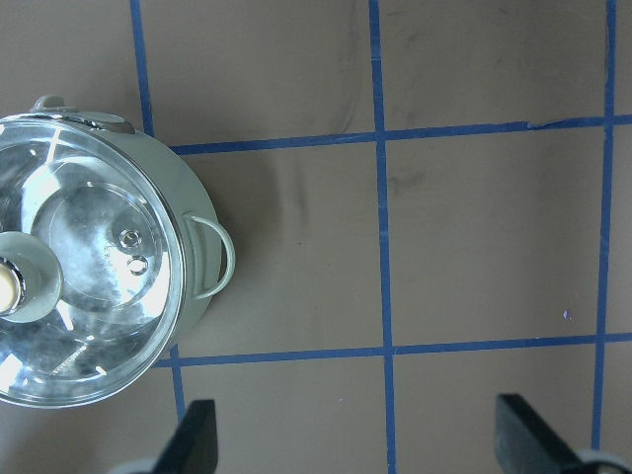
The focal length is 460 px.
distance from camera to the spot at (83, 374) (centimetres) = 40.2
the spot at (313, 165) → the spot at (167, 316) length (centimetres) = 21.4
real distance the spot at (118, 66) to the spot at (161, 38) (centimetres) = 5.4
the spot at (264, 112) to the spot at (83, 374) straight line (centimetres) = 30.3
which nearer the spot at (167, 316) or the spot at (264, 112) = spot at (167, 316)
foreground pick, the spot at (118, 66) vs the spot at (164, 271) = spot at (164, 271)
the spot at (161, 38) distance to camera (centimetres) = 46.8
depth of the spot at (313, 165) (centimetres) = 48.6
